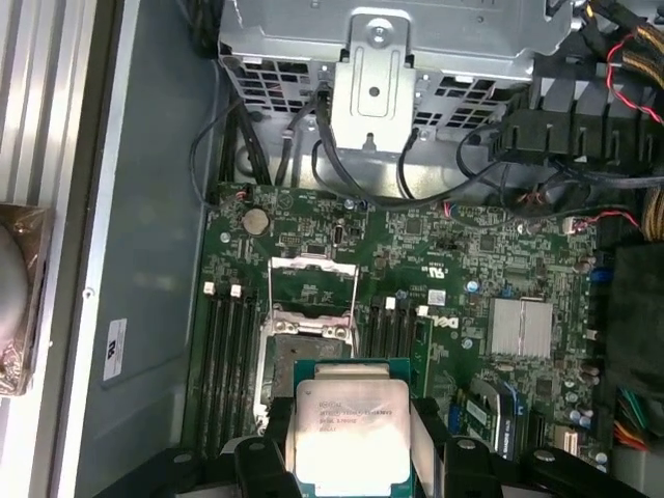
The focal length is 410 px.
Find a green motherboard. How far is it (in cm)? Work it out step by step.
Position in the image: (437, 279)
Edge pixels: (195, 320), (585, 324)
Size in the image = √((585 − 195)² + (324 − 320)²) = 390 px
Actual size ≈ 30.1 cm
Distance from the camera = focal length × actual size ÷ size in the image = 410 × 30.1 ÷ 390 = 31.6 cm
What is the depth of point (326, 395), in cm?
15.6
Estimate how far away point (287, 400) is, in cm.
14.9
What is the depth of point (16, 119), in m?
0.36
